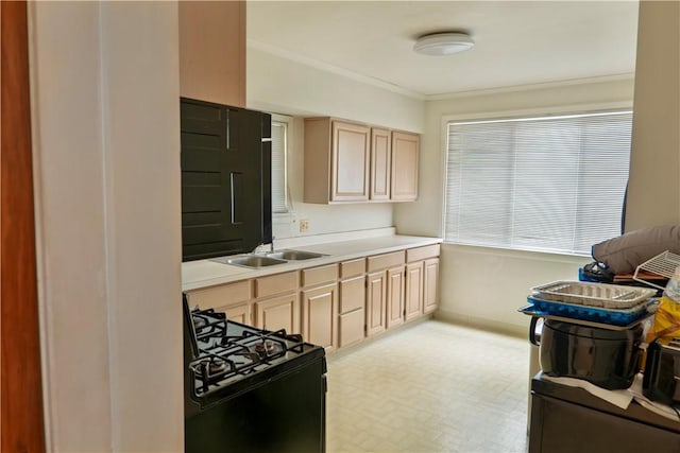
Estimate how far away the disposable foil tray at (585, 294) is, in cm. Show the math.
Edges: (531, 289), (647, 300)
Actual size ≈ 32.1 cm
Size in pixels = √((647 − 531)² + (300 − 289)²) = 117 px
Focal length ≈ 460 px
Distance from the camera = focal length × actual size / size in pixels = 460 × 32.1 / 117 = 126.2 cm
